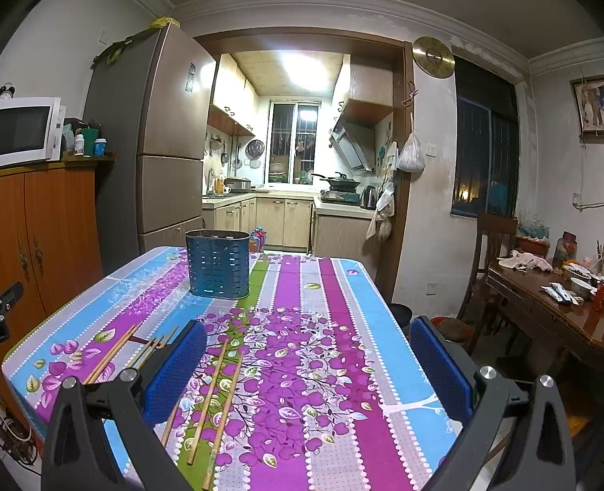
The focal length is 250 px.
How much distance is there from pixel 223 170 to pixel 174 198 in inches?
92.27

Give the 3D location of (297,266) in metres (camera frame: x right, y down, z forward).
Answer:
(-0.015, 0.065, 0.780)

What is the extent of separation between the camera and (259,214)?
335.5 centimetres

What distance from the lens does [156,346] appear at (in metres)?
0.346

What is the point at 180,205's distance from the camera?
121.3 centimetres

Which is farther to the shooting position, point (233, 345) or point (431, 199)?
point (431, 199)

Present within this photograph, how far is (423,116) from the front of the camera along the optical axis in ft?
4.446

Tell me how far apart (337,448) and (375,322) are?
307mm

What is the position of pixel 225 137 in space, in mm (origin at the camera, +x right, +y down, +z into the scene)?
(-1100, -1549, 3190)

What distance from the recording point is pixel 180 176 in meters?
1.168

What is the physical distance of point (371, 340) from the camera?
41.9cm

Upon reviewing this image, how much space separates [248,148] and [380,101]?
7.905ft

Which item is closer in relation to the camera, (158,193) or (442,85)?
(158,193)

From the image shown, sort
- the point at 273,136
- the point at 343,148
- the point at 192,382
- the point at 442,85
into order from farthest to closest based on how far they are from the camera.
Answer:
the point at 273,136, the point at 343,148, the point at 442,85, the point at 192,382

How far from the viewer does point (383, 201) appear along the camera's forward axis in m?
1.622

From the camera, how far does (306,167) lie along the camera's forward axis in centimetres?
377.5

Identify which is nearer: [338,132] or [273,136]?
[338,132]

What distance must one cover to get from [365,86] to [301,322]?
1844 mm

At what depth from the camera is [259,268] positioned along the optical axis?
2.404 ft

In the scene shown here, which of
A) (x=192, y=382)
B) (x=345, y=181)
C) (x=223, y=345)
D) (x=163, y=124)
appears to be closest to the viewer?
(x=192, y=382)

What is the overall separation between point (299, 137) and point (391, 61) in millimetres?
2297

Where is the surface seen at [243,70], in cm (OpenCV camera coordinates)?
(-71.2, -210.0, 236.4)

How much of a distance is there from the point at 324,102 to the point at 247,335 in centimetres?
380.4
